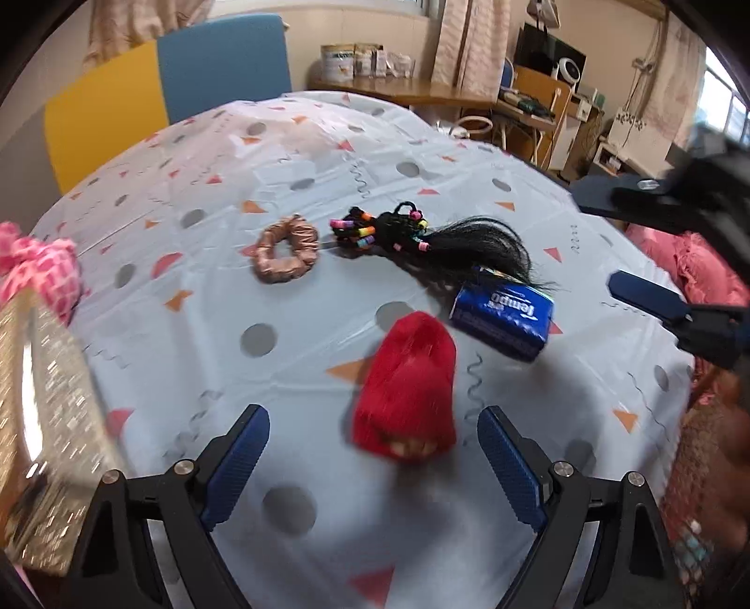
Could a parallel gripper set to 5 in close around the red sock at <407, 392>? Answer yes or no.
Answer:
Yes.
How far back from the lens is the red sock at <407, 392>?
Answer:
About 0.142 m.
